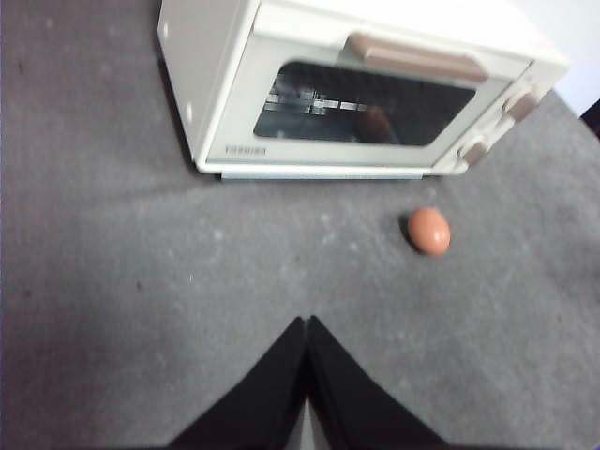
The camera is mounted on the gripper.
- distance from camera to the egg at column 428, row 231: 19.0 in
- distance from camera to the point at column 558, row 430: 16.8 in
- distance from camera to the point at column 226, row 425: 2.8 in
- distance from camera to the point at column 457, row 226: 21.8 in
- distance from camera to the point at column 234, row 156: 15.6 in
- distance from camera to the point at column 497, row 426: 15.8 in
